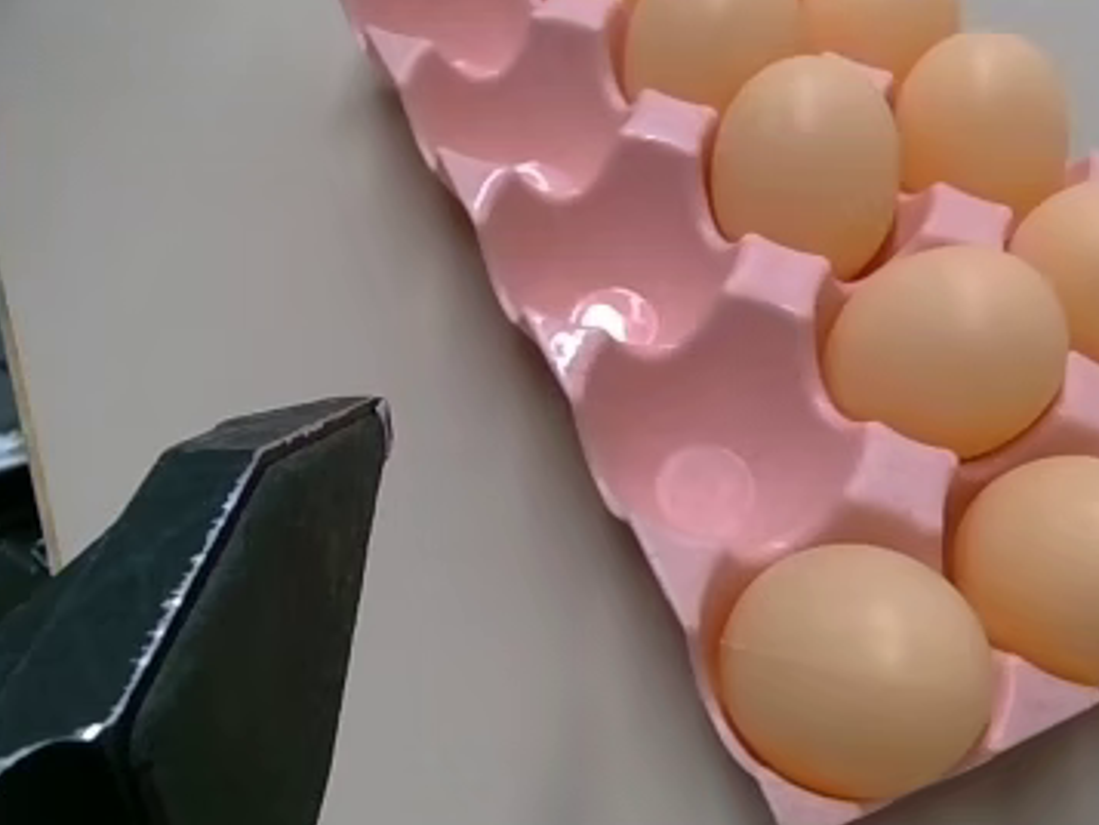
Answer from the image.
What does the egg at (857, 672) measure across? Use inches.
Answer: 1.5 inches
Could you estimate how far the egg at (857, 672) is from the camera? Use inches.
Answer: 6.9 inches
